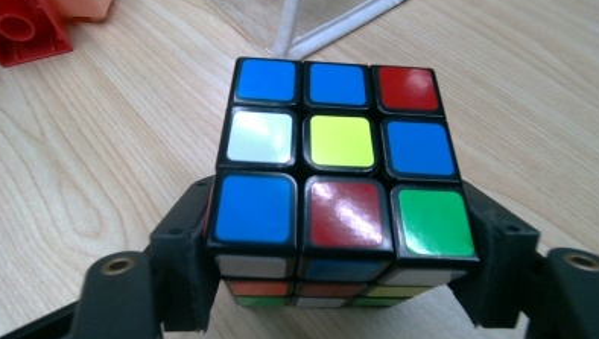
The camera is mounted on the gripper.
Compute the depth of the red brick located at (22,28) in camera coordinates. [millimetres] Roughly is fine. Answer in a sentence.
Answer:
The camera's distance to the red brick located at (22,28) comes out to 154 millimeters.
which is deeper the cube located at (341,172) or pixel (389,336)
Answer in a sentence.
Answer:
Looking at the cube located at (341,172) and pixel (389,336), the one further back is pixel (389,336).
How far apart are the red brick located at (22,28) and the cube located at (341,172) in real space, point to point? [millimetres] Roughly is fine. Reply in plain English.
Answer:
Straight-line distance, the red brick located at (22,28) to the cube located at (341,172): 176 millimeters.
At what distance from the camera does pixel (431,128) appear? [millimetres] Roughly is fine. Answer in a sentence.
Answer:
Seen from the camera, pixel (431,128) lies at a depth of 74 millimeters.
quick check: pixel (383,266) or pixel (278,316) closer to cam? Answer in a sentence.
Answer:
From the camera's viewpoint, the closer of pixel (383,266) and pixel (278,316) is pixel (383,266).
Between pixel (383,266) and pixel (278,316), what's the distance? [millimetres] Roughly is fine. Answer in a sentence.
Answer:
The direct distance between pixel (383,266) and pixel (278,316) works out to 62 millimeters.
